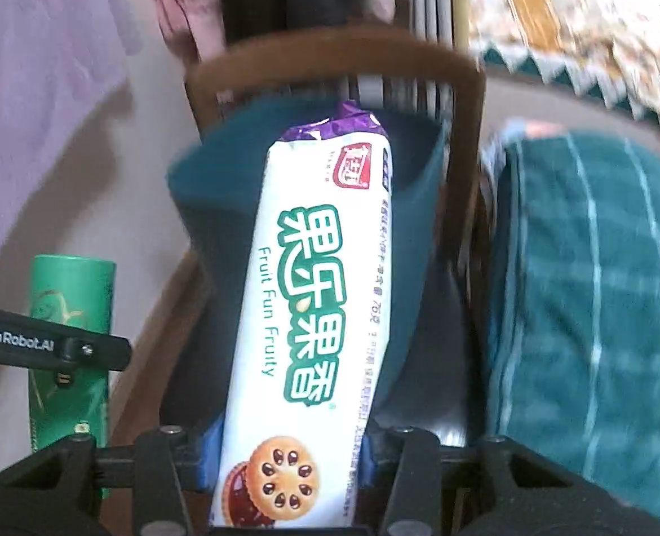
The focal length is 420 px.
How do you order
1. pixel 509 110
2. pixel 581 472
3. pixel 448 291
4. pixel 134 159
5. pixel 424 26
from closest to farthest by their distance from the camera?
1. pixel 581 472
2. pixel 448 291
3. pixel 134 159
4. pixel 424 26
5. pixel 509 110

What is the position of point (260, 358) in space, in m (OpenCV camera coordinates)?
(-0.019, 0.024, 0.110)

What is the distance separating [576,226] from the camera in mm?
475

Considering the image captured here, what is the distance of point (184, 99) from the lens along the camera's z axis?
1187 mm

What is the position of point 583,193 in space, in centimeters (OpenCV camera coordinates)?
(35.3, -11.1, 50.1)

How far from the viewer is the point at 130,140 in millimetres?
955

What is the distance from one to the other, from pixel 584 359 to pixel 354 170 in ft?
1.308

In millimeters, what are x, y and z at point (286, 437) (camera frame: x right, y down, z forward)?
(-11, 43, 101)

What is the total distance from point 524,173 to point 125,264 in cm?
93.1

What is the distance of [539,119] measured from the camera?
1.430 m

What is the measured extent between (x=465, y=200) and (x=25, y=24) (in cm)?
76.3

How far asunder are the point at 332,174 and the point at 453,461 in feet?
0.287

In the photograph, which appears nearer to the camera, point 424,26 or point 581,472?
point 581,472

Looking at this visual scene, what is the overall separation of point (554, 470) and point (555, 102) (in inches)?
66.20

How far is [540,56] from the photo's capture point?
125.2 cm

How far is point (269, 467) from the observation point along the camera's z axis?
9.8 centimetres

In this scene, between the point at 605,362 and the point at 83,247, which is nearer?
the point at 605,362

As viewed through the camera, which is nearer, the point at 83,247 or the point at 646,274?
the point at 646,274

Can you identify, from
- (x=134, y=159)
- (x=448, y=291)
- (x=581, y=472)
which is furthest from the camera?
(x=134, y=159)

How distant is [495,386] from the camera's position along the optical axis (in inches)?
17.03

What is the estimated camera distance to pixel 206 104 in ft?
1.932

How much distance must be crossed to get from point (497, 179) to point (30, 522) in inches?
33.09

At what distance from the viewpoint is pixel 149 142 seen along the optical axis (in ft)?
3.402
